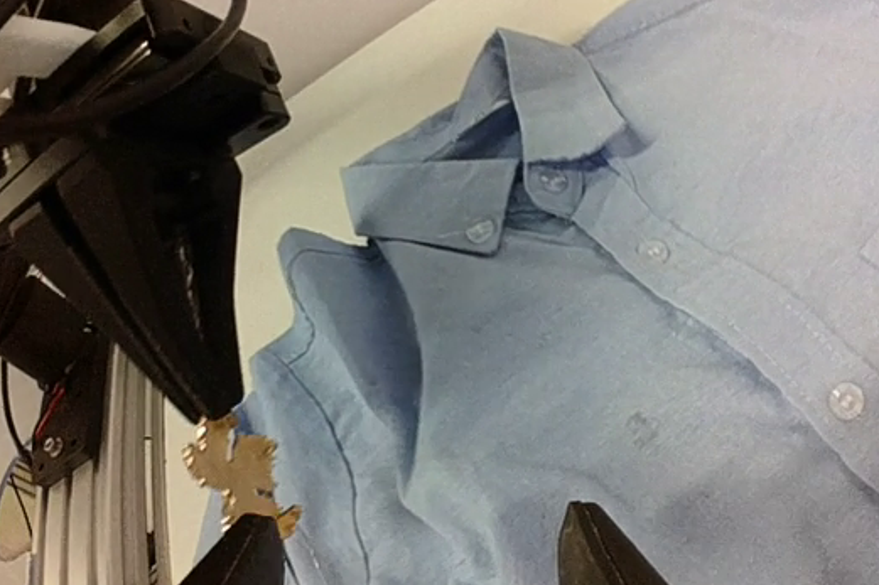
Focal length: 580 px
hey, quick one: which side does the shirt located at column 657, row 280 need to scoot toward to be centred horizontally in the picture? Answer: Left.
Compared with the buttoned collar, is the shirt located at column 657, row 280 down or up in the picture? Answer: Down.
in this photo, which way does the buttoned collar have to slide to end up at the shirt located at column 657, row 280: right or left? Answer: Right.
